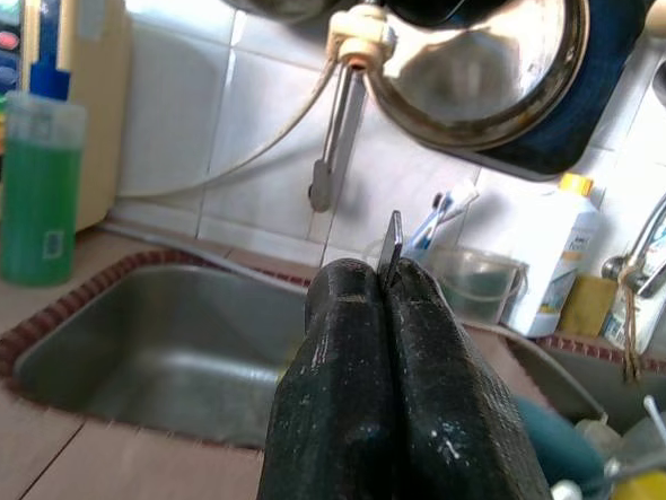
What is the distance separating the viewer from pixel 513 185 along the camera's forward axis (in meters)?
0.658

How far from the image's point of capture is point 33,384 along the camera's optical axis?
35.1cm

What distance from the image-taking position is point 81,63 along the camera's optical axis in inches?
18.28

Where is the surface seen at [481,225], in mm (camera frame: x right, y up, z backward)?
(219, 37, -672)

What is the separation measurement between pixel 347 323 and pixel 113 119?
596 millimetres

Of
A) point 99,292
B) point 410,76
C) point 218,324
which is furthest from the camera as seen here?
point 218,324

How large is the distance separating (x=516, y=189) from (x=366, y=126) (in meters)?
0.236

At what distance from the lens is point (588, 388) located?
2.123ft

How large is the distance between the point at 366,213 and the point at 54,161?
1.291 ft

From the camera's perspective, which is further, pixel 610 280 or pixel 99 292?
pixel 610 280

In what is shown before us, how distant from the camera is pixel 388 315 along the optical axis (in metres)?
0.077

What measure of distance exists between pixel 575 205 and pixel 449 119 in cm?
19.5

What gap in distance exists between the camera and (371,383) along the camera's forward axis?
6.0 centimetres

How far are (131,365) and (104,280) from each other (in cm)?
13.7

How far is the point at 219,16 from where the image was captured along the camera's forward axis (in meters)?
0.597

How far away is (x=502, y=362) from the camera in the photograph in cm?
52.6

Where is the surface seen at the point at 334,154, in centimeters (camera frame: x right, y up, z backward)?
(0.3, 12.9, -61.9)

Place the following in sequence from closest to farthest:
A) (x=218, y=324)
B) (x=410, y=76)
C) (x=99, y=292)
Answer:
(x=99, y=292)
(x=410, y=76)
(x=218, y=324)

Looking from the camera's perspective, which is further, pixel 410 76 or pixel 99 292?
pixel 410 76

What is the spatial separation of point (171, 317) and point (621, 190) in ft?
2.163

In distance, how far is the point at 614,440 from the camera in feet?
2.008

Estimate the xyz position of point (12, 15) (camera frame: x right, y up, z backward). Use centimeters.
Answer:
(-29.9, 22.0, -43.5)
